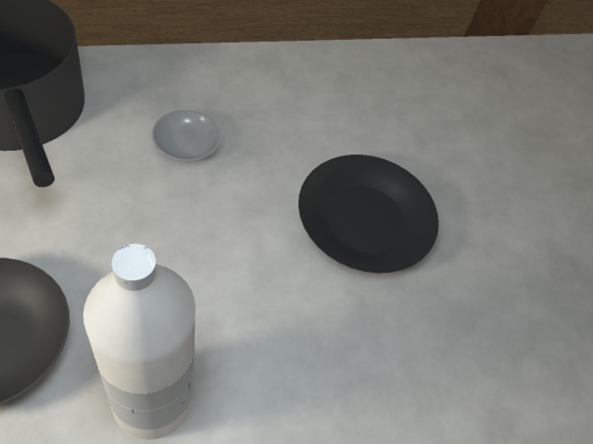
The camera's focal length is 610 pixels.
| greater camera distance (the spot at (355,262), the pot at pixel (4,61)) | pot at pixel (4,61) |
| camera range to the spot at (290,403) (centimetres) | 71 |
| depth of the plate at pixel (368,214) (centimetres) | 88 |
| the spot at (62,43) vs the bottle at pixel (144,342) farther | spot at (62,43) |
